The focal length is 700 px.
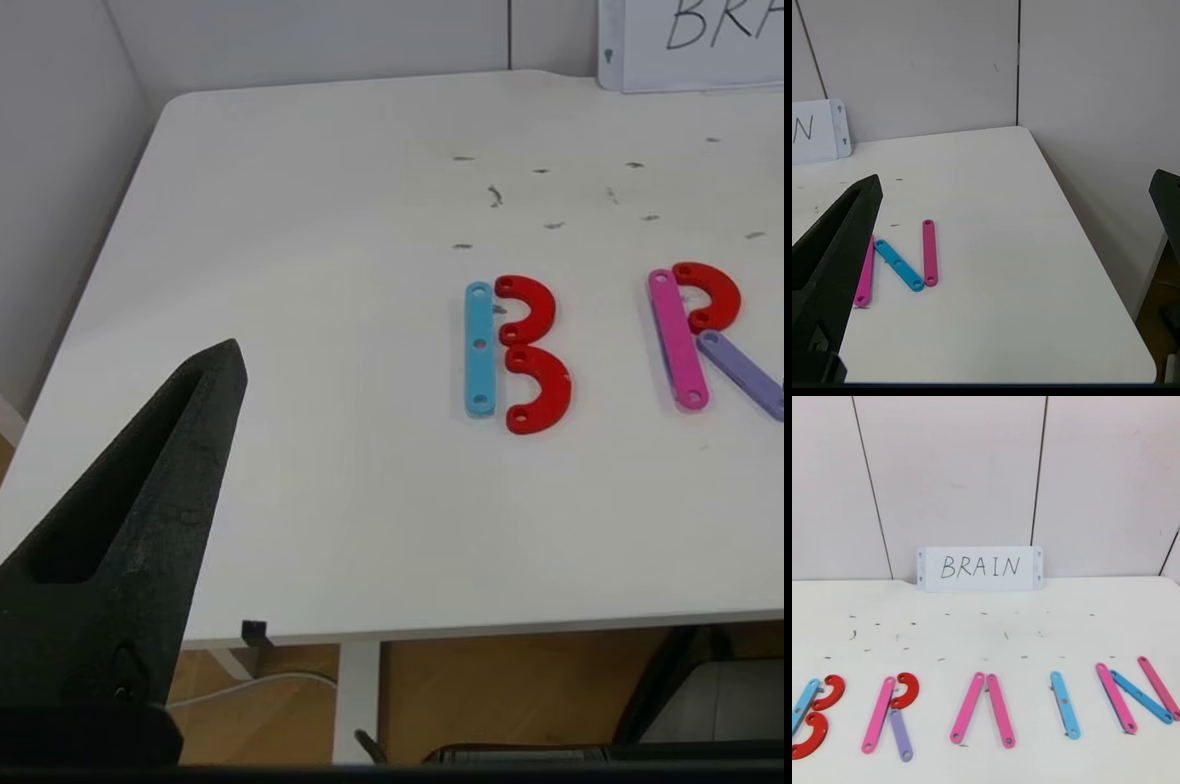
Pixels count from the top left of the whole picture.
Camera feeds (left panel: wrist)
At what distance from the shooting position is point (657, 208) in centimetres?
57.0

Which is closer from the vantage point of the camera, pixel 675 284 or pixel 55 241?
pixel 675 284

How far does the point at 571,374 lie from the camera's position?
18.82 inches

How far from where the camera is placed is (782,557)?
1.244ft

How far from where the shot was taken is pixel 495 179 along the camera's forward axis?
24.46 inches

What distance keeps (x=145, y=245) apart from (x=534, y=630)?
0.46m

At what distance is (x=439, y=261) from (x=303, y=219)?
5.41 inches

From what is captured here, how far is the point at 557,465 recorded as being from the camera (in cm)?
43.7

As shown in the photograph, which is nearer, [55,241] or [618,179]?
[618,179]

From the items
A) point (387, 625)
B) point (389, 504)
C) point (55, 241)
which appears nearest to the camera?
point (387, 625)

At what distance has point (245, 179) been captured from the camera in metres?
0.67

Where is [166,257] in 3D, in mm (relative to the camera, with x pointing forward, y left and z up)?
(615, 189, 114)

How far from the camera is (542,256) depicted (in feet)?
1.81

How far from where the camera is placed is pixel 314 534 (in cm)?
43.4

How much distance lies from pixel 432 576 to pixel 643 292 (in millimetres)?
270

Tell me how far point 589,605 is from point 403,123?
0.51 meters

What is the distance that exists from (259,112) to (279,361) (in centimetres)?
35.3

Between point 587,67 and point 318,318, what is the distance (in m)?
0.44

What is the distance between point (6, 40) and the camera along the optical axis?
23.02 inches

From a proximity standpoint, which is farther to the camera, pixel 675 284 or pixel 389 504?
pixel 675 284

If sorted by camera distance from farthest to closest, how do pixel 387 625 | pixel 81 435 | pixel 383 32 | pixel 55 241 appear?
pixel 383 32 → pixel 55 241 → pixel 81 435 → pixel 387 625

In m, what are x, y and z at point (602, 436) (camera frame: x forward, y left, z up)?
(0.445, -0.137, -0.029)

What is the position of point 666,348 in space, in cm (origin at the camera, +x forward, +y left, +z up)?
(46.6, -18.9, 3.0)
